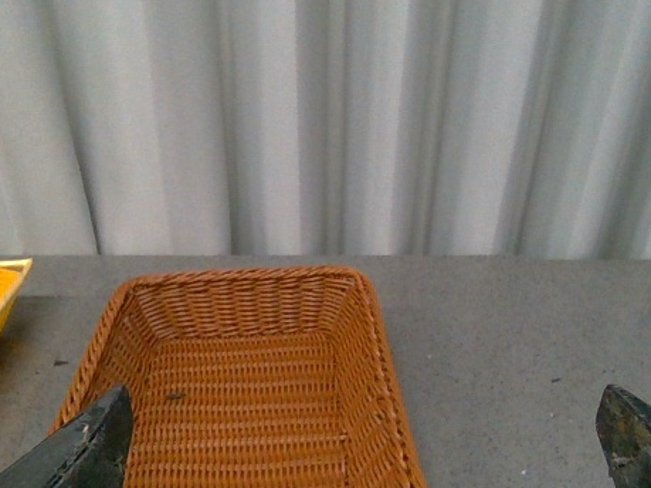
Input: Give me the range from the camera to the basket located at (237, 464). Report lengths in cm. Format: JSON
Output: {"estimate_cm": 41.2}
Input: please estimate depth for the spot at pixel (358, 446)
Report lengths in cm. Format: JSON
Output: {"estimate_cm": 41.0}
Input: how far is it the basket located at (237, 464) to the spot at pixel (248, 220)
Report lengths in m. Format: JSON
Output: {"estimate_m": 0.378}
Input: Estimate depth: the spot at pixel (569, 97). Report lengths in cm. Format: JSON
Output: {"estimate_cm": 67.3}
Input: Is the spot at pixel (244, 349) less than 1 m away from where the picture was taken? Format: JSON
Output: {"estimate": true}
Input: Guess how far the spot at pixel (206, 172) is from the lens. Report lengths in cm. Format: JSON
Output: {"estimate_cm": 68.1}
